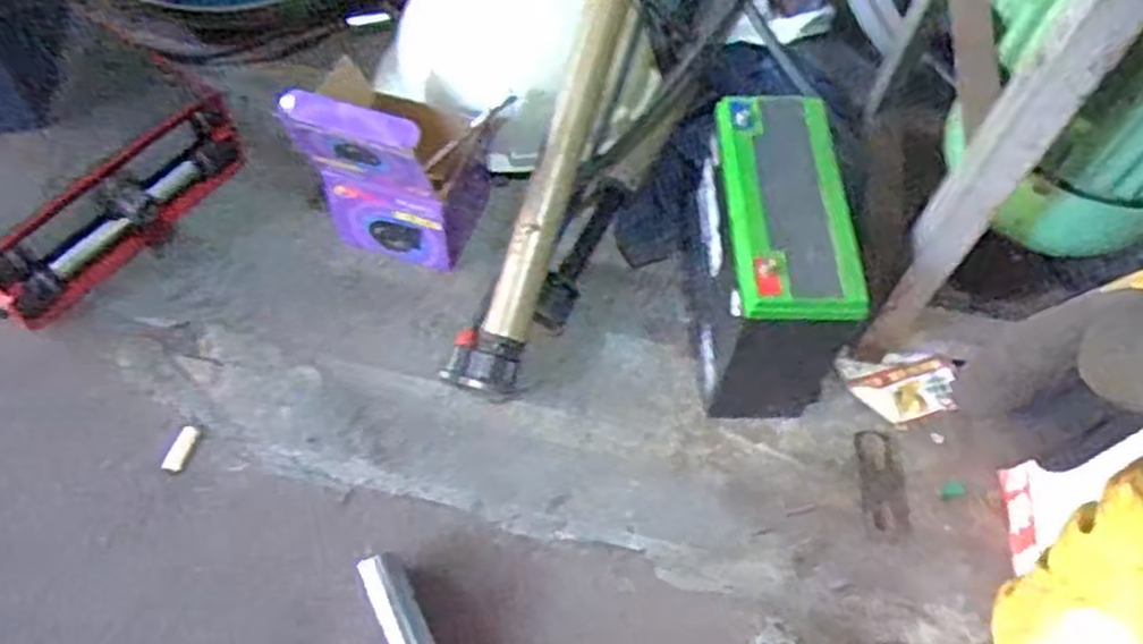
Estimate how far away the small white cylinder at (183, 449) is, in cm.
62.8
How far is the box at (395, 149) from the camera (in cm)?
66.3
